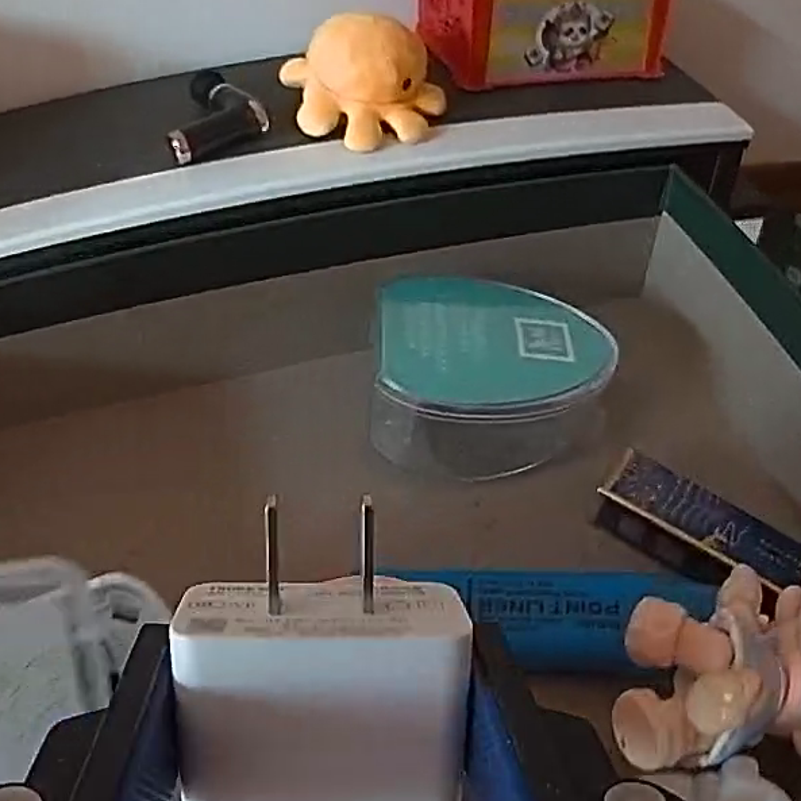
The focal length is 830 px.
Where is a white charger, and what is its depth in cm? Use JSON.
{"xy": [319, 704], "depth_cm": 10.0}
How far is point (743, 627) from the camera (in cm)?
15.5
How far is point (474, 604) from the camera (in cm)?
19.2
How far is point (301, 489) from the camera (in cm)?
23.4
